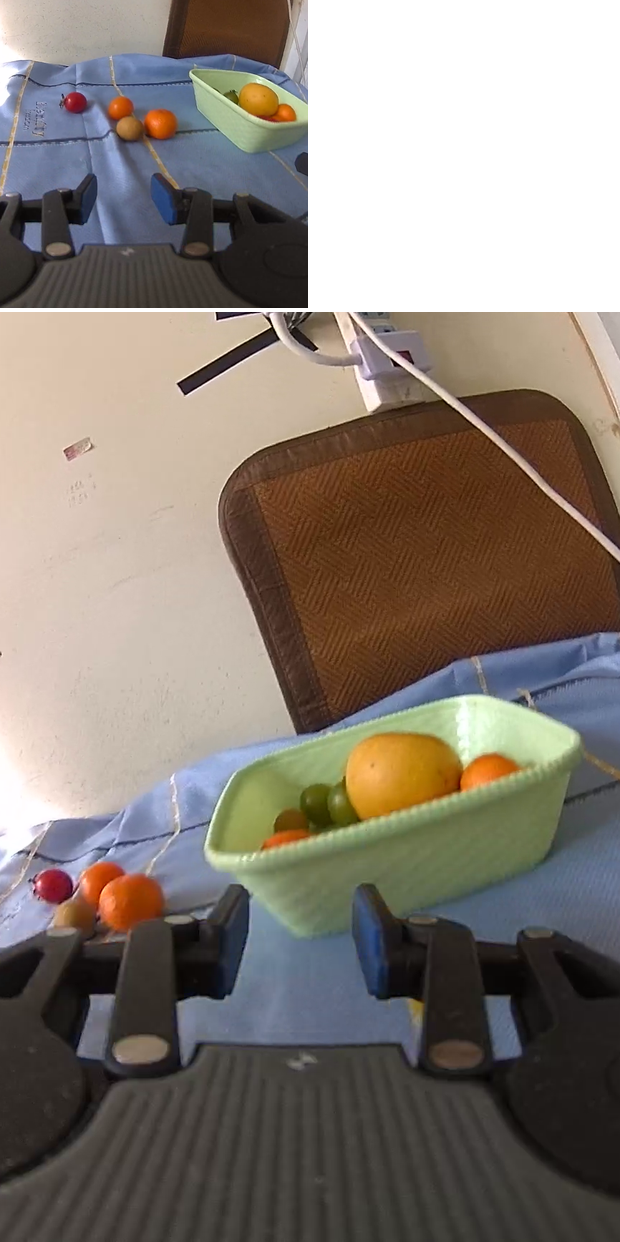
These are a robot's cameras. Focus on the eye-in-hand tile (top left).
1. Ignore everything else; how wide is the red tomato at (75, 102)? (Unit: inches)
1.1 inches.
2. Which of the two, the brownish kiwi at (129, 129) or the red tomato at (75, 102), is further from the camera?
The red tomato.
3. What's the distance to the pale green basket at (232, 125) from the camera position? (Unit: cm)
26.2 centimetres.
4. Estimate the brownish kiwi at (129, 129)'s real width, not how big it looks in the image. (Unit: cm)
3.0 centimetres.
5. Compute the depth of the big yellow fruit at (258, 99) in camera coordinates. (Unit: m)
0.287 metres.
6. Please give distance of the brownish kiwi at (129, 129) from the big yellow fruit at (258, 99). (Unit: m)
0.189 metres.
